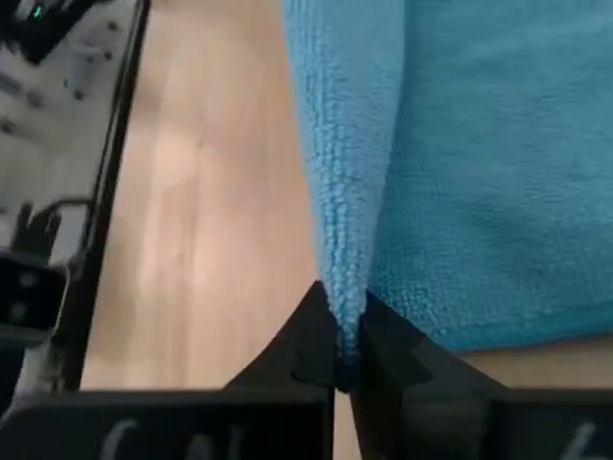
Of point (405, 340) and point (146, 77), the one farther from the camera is point (146, 77).
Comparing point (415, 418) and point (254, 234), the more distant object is point (254, 234).
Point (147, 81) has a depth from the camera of 29 centimeters.
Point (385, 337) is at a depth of 7 centimeters.
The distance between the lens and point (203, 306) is 18 centimeters.
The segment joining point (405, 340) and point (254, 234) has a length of 11 centimeters.
